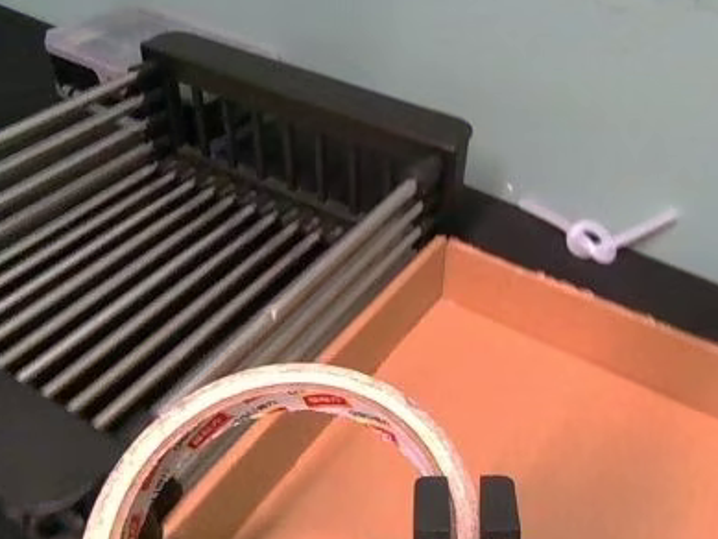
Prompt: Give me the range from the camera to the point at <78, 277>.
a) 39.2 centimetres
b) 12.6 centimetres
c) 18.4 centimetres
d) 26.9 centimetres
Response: a

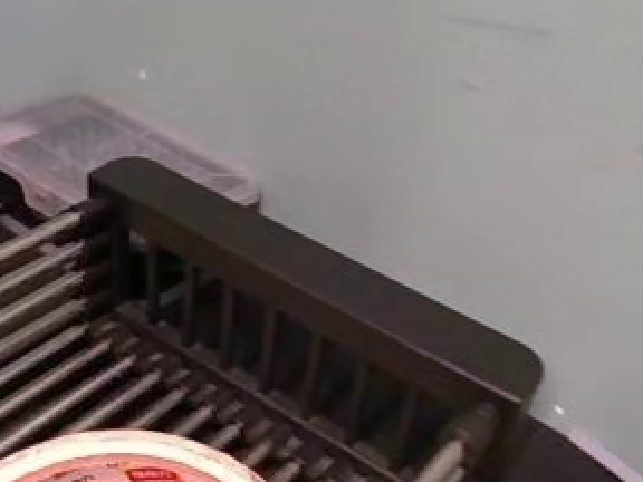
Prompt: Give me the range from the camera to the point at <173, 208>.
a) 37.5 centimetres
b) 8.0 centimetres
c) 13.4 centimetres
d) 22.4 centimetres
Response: a

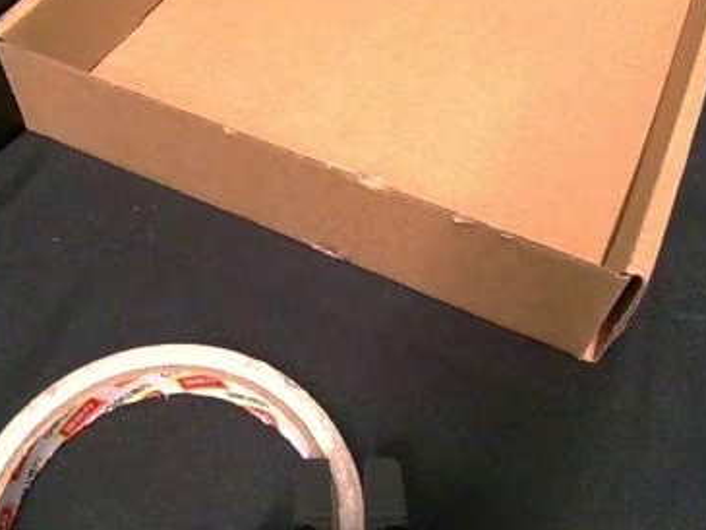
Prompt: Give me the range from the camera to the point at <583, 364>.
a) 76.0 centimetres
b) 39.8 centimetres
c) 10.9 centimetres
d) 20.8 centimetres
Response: d

